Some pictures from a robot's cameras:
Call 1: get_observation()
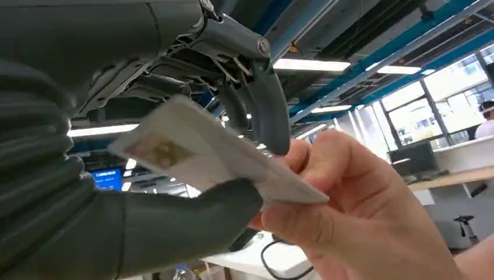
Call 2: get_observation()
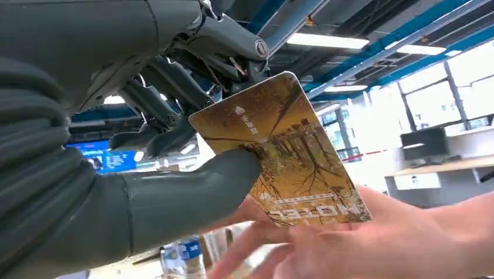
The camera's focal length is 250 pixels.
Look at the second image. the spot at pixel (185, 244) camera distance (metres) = 0.74
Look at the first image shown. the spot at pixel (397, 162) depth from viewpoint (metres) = 2.39
